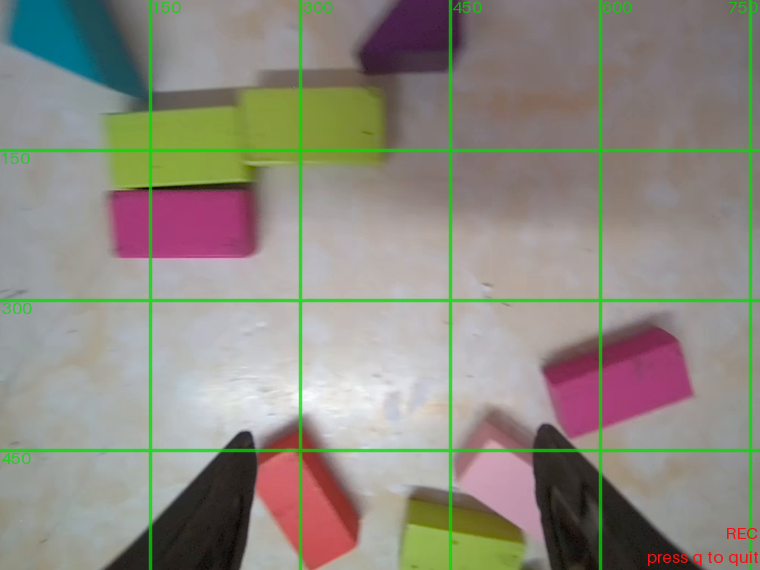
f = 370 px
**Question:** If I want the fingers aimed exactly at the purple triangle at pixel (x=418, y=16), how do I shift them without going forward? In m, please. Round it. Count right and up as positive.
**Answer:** 0.01, 0.10

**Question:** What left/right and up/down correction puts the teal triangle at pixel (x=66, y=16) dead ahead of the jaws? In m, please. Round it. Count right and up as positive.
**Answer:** -0.12, 0.10

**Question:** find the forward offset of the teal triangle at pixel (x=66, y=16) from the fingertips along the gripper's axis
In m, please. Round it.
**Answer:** 0.10

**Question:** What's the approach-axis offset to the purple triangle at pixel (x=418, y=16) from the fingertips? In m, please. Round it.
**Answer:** 0.10

